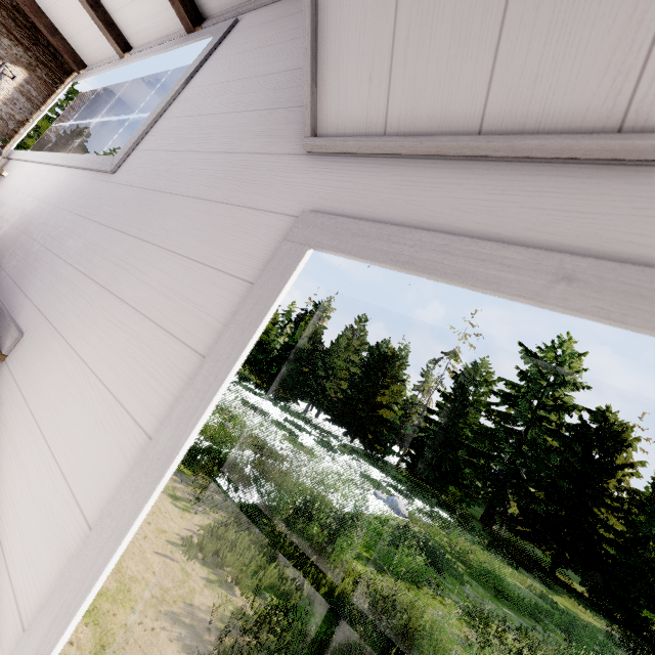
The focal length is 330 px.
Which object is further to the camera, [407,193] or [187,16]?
[187,16]

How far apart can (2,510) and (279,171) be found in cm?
123

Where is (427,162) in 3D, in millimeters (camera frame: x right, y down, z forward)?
(233, -386, 765)

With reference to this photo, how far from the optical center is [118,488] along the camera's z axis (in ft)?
2.43

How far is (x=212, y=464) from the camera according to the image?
27.9 ft

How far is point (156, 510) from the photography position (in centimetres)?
584

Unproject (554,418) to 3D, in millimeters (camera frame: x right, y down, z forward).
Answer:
(26195, 10466, 37844)

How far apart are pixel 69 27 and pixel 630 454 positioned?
48109 millimetres

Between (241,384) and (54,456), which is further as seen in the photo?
(241,384)

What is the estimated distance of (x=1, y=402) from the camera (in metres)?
1.14

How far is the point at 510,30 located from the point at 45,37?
4886 millimetres

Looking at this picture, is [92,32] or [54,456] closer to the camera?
[54,456]

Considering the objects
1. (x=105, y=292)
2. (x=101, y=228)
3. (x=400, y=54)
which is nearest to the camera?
(x=400, y=54)

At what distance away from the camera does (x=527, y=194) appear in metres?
0.62

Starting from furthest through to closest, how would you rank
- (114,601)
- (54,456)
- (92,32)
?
(114,601) > (92,32) > (54,456)

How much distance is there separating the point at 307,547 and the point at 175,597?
9.90 feet

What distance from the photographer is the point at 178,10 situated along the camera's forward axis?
2.09 metres

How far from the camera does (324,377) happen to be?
56531 mm

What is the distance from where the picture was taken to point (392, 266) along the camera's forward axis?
0.66 metres

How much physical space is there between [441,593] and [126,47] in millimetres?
13066

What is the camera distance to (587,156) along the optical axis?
23.1 inches

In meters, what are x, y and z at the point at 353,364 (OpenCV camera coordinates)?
(5.34, 7.64, 67.00)

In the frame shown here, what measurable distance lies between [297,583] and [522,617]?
520 inches
